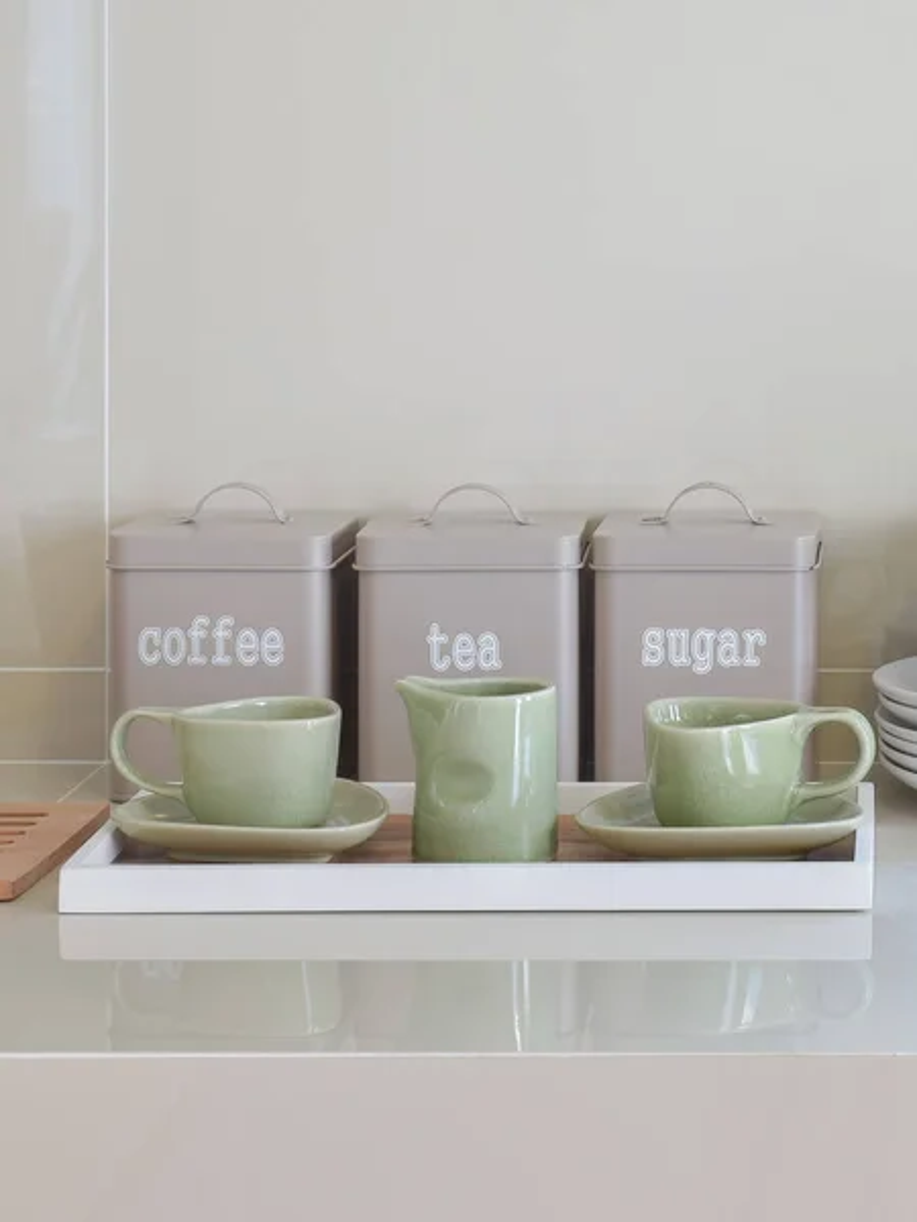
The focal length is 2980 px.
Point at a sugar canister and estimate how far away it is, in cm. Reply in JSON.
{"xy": [699, 614], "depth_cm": 170.1}
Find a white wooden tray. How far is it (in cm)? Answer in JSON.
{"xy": [475, 886], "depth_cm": 144.4}
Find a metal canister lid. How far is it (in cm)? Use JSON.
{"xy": [233, 538], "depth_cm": 171.5}
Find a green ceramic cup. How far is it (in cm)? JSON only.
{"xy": [738, 758], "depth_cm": 145.3}
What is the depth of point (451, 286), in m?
1.868
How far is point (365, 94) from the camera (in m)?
1.860
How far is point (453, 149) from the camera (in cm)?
186.0
